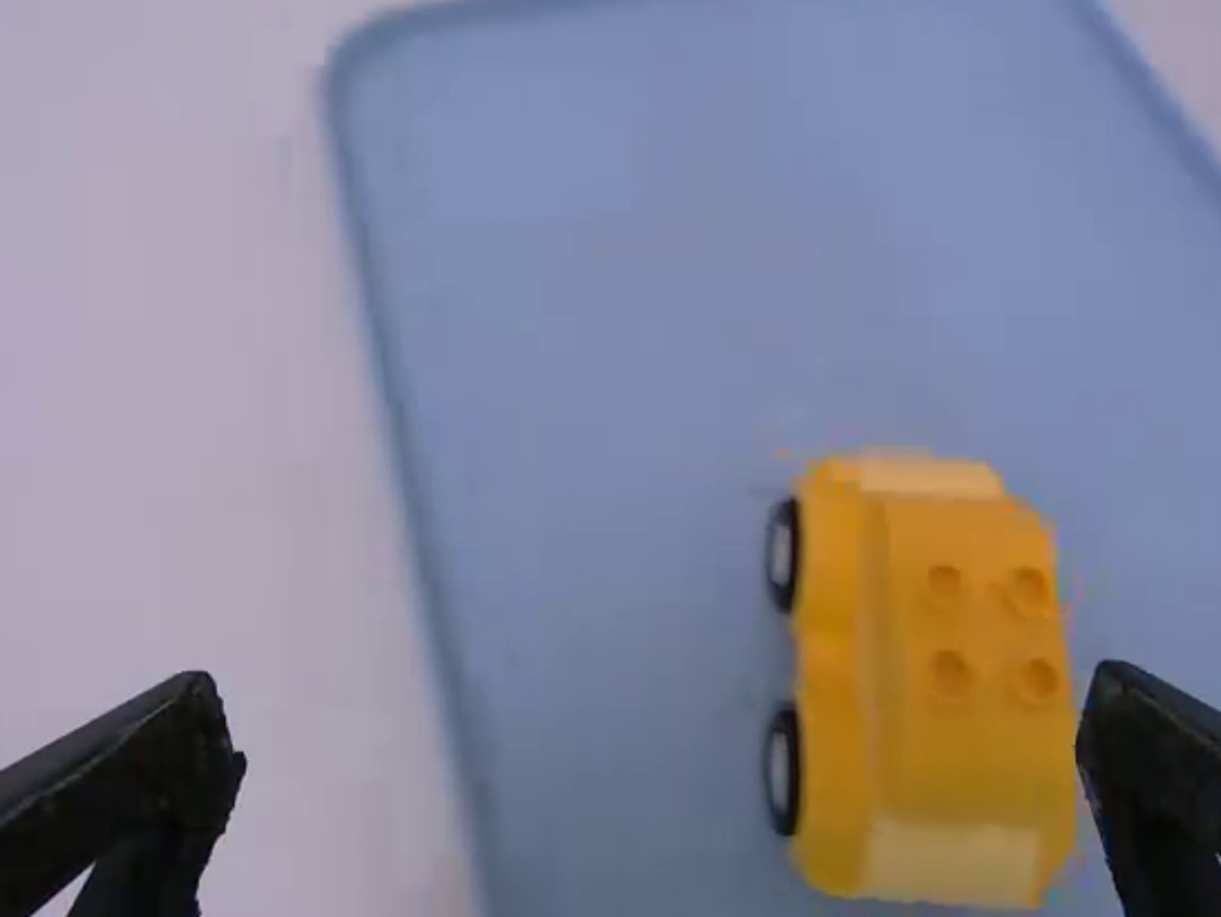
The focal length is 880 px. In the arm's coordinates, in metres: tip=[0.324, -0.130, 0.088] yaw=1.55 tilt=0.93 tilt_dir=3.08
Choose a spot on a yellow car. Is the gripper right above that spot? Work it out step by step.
Yellow car: at (938, 678)
Where the gripper would land: (635, 789)
Error right in the picture ≈ 0.054 m
Error up in the picture ≈ 0.014 m
Picture right, in the arm's axes = (cos(yaw), sin(yaw)) = (cos(1.55), sin(1.55)) = (0.021, 1.000)
Picture up, in the arm's axes = (-sin(yaw), cos(yaw)) = (-1.000, 0.021)
Move = error right * picture right + error up * picture up = 0.054 * (0.021, 1.000) + 0.014 * (-1.000, 0.021) = (-0.013, 0.054) m
Target = tip + move = (0.324, -0.130) + (-0.013, 0.054) = (0.311, -0.076) m
Length of the move = sqrt((-0.013)^2 + 0.054^2) = 0.056 m
Lined up (within 0.02 m)? 0.056 >= 0.02, so no
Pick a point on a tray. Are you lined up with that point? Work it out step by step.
Tray: at (580, 186)
Where the gripper would land: (635, 789)
Error right in the picture ≈ -0.018 m
Error up in the picture ≈ 0.178 m
Picture right, in the arm's axes = (cos(yaw), sin(yaw)) = (cos(1.55), sin(1.55)) = (0.021, 1.000)
Picture up, in the arm's axes = (-sin(yaw), cos(yaw)) = (-1.000, 0.021)
Move = error right * picture right + error up * picture up = -0.018 * (0.021, 1.000) + 0.178 * (-1.000, 0.021) = (-0.178, -0.014) m
Target = tip + move = (0.324, -0.130) + (-0.178, -0.014) = (0.146, -0.144) m
Length of the move = sqrt((-0.178)^2 + (-0.014)^2) = 0.179 m
Lined up (within 0.02 m)? 0.179 >= 0.02, so no
